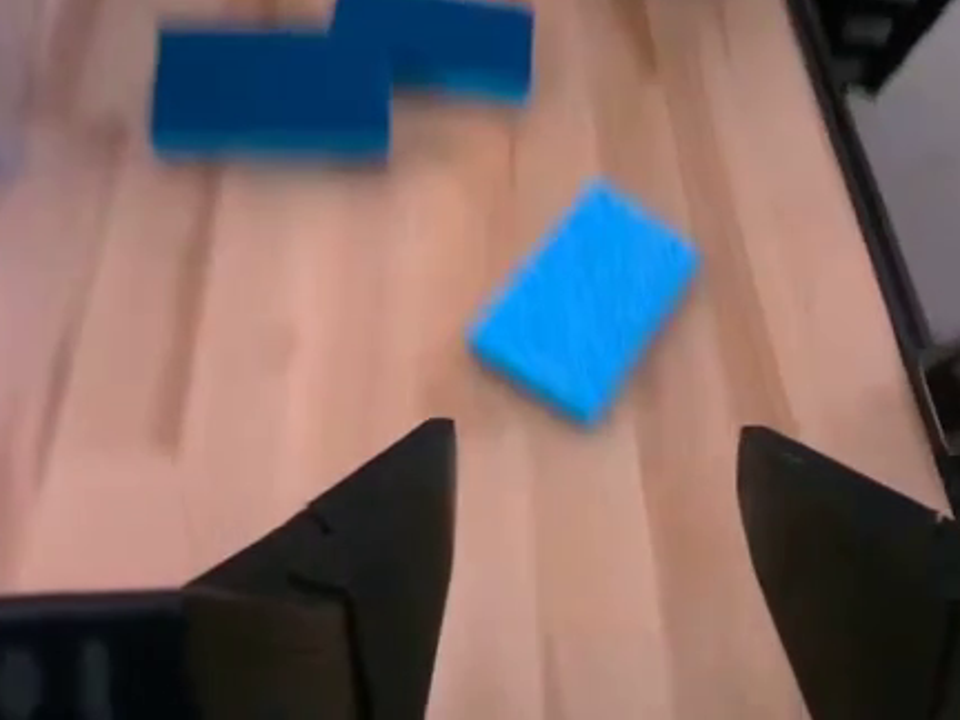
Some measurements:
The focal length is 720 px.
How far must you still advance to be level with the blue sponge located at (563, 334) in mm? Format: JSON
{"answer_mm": 181}
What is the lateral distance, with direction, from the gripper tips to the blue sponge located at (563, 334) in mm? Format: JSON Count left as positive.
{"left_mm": 2}
